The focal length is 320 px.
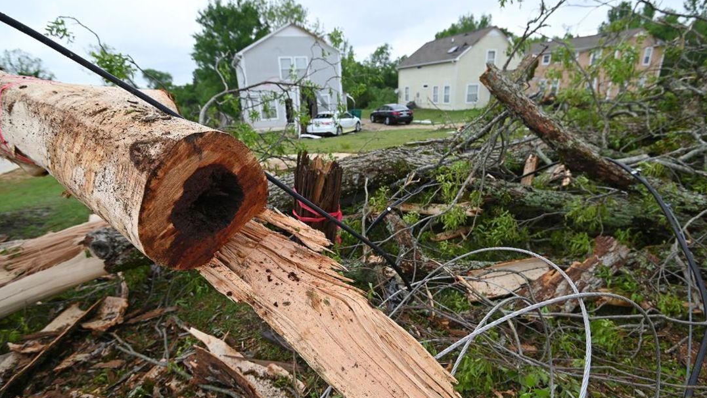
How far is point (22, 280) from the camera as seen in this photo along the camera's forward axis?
2550mm

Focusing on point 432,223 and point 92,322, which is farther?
point 432,223

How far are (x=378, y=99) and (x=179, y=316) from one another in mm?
25012

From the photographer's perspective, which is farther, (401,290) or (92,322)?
(92,322)

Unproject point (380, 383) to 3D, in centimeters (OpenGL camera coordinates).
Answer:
(10, -68, -117)

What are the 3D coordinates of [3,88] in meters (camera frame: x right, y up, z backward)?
(-1.96, 0.62, -1.78)

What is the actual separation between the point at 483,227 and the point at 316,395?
7.86 feet

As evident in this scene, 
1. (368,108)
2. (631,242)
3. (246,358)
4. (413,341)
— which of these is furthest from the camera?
(368,108)

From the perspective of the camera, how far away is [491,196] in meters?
3.58

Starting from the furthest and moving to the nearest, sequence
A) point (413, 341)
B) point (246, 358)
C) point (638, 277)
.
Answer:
point (638, 277) → point (246, 358) → point (413, 341)

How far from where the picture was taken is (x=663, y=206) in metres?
2.26

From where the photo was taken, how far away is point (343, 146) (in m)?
7.93

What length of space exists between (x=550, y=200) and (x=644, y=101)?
331cm

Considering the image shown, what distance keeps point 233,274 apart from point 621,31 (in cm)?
631

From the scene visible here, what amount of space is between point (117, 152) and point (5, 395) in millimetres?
2195

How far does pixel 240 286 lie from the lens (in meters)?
1.38

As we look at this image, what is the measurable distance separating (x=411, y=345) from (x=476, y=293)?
1116mm

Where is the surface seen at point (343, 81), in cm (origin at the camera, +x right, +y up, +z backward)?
(-13, 153, -416)

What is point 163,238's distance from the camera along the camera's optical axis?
117 centimetres

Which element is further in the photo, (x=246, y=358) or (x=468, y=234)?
(x=468, y=234)

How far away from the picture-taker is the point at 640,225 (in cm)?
308

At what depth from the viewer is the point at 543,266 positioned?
287 centimetres

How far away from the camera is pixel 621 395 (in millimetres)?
1895
